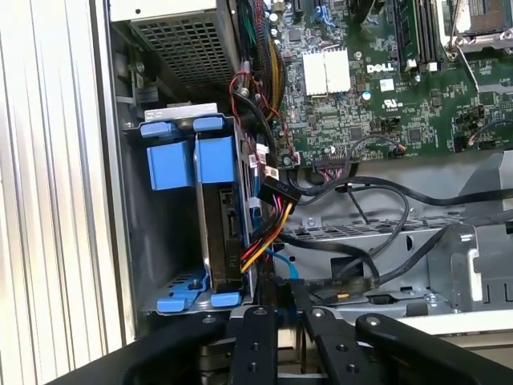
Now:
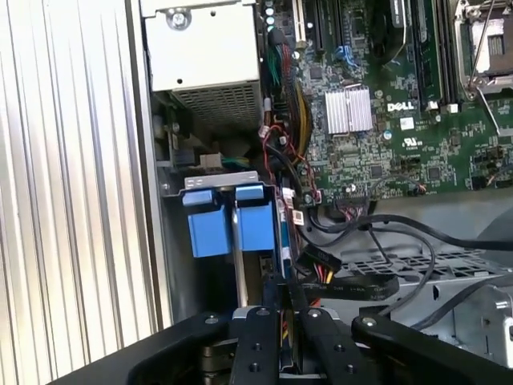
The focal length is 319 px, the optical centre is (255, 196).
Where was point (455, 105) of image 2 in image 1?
[434, 63]
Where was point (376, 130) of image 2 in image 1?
[355, 91]
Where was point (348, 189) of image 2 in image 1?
[327, 151]
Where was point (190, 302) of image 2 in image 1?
[157, 249]
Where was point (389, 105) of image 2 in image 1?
[369, 66]
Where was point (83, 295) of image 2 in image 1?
[64, 260]
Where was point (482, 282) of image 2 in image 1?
[452, 224]
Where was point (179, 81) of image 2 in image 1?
[138, 11]
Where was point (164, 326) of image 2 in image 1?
[120, 256]
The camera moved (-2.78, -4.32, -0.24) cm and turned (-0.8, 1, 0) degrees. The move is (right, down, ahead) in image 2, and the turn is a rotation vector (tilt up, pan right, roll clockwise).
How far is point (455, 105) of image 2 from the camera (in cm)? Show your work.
Same point in image 1: (434, 63)
Lens distortion: small
Corrected for the turn = (434, 63) rotated by (0.8, -1, 0) degrees = (428, 59)
Shift in y = 59 - 105 = -46 px
Pixels from centre = 59 - 196 = -137 px
Depth = (focal length * move down - pixels from centre * move ahead) / shift = (319 * (-4.32) - (-137) * (-0.24)) / (-46) = (-1378.08 - 32.88) / (-46) = -1410.96 / (-46) = 30.7 cm
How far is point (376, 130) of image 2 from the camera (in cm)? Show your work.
Same point in image 1: (355, 91)
Lens distortion: small
Corrected for the turn = (355, 91) rotated by (0.8, -1, 0) degrees = (349, 87)
Shift in y = 87 - 130 = -43 px
Pixels from centre = 87 - 196 = -109 px
Depth = (focal length * move down - pixels from centre * move ahead) / shift = (319 * (-4.32) - (-109) * (-0.24)) / (-43) = (-1378.08 - 26.16) / (-43) = -1404.24 / (-43) = 32.7 cm
